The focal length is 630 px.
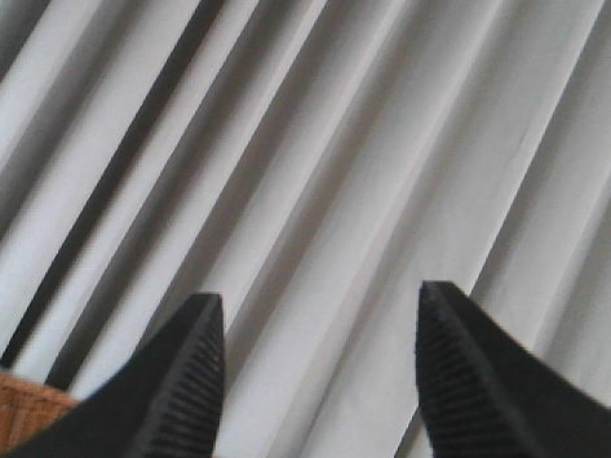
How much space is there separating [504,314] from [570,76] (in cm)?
33.8

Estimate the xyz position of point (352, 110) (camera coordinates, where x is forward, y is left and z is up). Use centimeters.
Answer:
(81.1, -6.0, 15.4)

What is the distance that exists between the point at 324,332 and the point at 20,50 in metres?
0.47

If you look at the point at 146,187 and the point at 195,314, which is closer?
the point at 195,314

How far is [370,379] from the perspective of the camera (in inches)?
32.97

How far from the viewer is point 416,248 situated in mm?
835

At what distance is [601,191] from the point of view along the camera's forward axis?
86.2 centimetres

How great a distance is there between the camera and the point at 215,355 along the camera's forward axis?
11.4cm

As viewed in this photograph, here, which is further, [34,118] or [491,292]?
[491,292]

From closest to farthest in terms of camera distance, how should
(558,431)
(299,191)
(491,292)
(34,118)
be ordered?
(558,431) → (34,118) → (299,191) → (491,292)

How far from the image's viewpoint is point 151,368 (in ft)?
0.30

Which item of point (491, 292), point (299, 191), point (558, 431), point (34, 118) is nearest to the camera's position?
point (558, 431)

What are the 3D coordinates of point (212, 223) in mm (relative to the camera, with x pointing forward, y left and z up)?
(779, 113, 7)

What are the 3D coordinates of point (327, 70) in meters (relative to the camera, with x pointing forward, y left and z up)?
(0.781, -0.027, 0.199)

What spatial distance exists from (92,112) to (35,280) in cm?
19.2

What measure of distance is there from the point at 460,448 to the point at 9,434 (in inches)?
20.45

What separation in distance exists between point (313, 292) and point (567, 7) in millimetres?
508

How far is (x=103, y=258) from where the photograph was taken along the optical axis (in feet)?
2.37

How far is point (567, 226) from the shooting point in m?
0.85

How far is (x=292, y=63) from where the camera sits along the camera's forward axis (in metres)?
0.78

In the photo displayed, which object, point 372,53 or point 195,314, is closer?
point 195,314

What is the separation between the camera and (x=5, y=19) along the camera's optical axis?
69.1 centimetres

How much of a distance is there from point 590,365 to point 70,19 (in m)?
0.79
